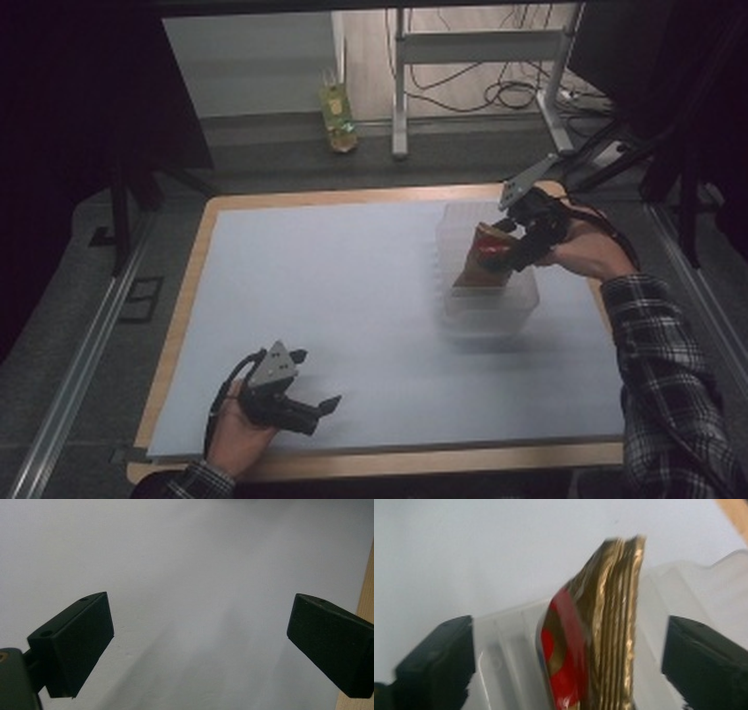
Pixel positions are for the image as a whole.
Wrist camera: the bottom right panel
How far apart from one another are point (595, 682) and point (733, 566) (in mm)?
196

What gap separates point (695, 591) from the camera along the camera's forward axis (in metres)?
0.294

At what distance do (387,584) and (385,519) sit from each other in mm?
83

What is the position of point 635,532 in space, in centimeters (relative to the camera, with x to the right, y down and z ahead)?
(8.4, -8.2, 31.6)

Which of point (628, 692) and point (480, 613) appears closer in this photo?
point (628, 692)

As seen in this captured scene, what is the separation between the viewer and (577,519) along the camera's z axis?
0.316m

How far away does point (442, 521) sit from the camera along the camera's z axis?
299 mm

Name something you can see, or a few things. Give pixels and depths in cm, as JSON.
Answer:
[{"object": "crinkled gold-and-red foil packet", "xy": [598, 667], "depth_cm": 7.2}]

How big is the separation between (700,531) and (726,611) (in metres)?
0.117

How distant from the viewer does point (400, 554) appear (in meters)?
0.279

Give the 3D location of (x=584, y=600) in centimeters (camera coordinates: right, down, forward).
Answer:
(0.7, -0.1, 7.8)

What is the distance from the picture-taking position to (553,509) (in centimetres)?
31.8

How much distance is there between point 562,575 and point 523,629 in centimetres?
7.1

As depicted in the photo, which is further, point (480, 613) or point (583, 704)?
point (480, 613)

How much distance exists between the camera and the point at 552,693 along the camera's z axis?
0.085 m

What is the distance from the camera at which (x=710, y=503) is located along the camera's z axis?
0.342 m

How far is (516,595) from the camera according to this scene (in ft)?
0.896

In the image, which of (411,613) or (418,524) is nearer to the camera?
(411,613)
